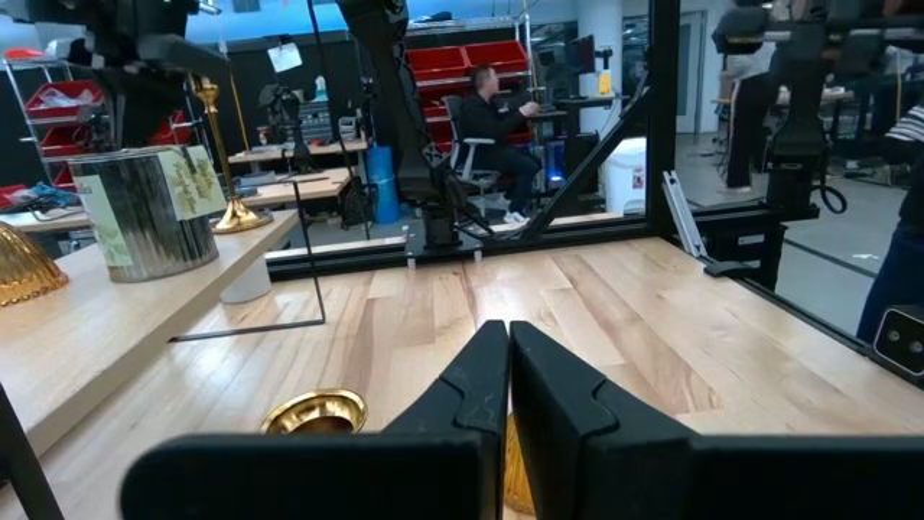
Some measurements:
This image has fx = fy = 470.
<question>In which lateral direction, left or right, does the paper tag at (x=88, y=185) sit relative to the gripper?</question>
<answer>Left.</answer>
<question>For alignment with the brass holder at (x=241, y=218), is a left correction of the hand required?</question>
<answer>Yes.</answer>
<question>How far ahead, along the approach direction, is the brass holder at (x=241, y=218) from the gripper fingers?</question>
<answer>36.8cm.</answer>
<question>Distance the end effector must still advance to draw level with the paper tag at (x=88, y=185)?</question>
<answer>24.7cm.</answer>
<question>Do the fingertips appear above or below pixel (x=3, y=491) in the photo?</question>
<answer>Above.</answer>
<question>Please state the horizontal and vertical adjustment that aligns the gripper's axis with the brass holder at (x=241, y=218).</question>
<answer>24.1cm left and 6.3cm down.</answer>
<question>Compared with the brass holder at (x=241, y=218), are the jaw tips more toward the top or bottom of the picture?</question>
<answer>Bottom.</answer>
